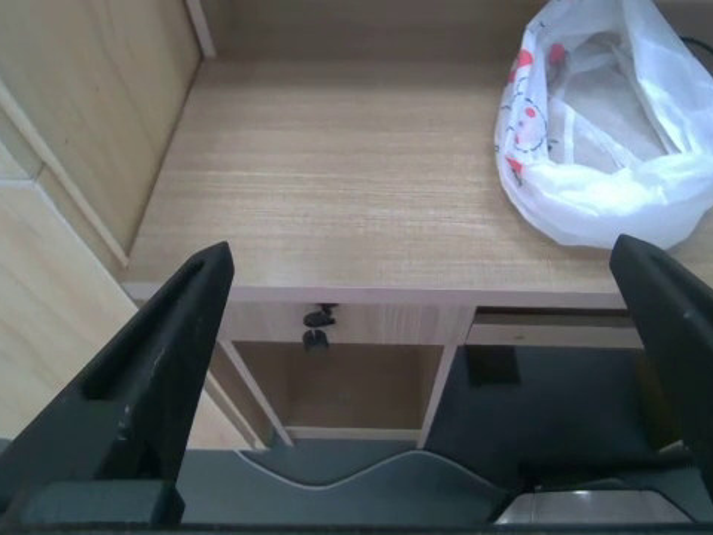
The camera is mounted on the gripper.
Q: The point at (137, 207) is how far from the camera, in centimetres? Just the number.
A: 47.3
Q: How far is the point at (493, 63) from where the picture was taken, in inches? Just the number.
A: 23.9
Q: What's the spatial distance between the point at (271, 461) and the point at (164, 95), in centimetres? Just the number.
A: 78.5
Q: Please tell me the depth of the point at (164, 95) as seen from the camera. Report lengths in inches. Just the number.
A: 20.6
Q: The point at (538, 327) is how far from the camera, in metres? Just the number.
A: 0.514
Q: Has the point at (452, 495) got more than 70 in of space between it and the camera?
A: No
